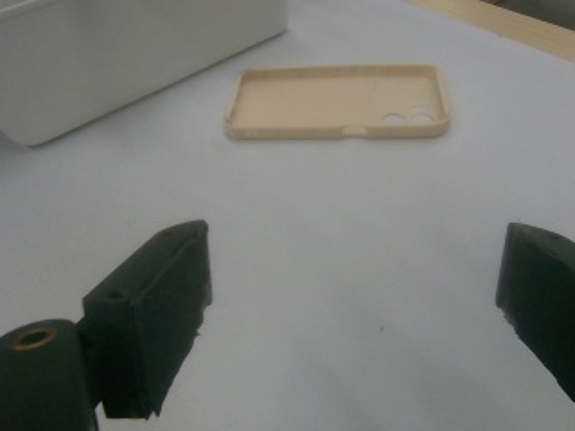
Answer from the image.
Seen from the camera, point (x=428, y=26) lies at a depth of 358 mm.
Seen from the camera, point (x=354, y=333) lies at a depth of 192 mm.
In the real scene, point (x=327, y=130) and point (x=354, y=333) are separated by 146 mm, point to point.
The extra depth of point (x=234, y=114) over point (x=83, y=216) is 43 mm.
